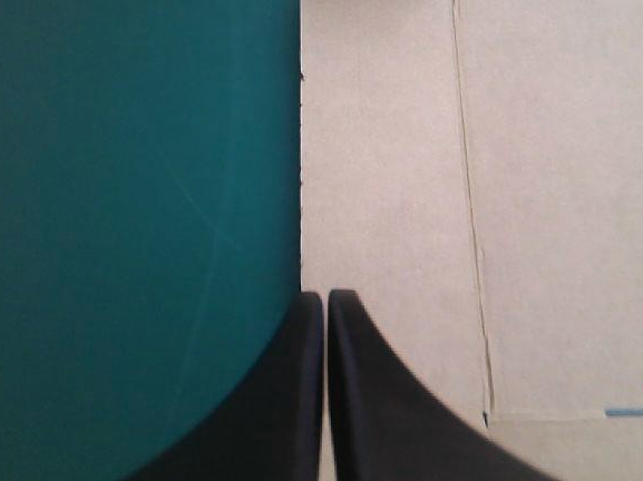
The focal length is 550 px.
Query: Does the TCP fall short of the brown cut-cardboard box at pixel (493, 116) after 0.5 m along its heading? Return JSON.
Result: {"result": false}
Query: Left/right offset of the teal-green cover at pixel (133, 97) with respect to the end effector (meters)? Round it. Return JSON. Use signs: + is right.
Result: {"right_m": -0.12}
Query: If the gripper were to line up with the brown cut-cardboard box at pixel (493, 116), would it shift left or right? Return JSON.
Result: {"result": "right"}
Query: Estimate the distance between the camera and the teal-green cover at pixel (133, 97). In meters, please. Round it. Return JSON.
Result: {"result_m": 0.36}
